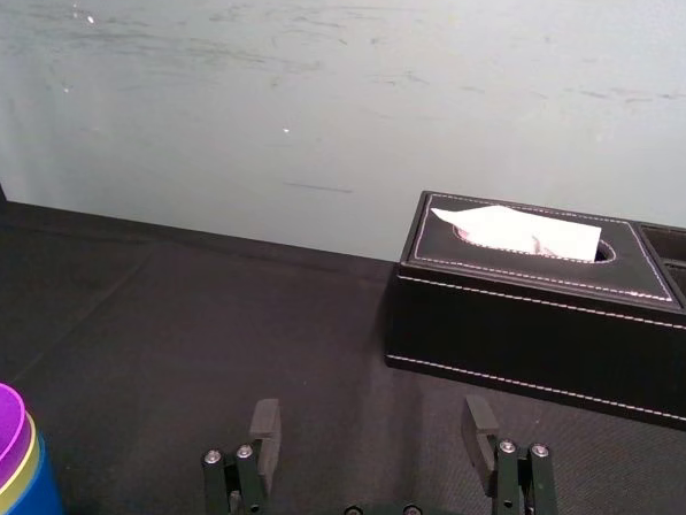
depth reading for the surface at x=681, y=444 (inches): 11.7
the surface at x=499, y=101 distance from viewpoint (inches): 23.7
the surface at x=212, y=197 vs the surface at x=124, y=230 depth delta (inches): 11.4
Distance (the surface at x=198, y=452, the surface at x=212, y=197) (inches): 22.9
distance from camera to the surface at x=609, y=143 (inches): 23.4
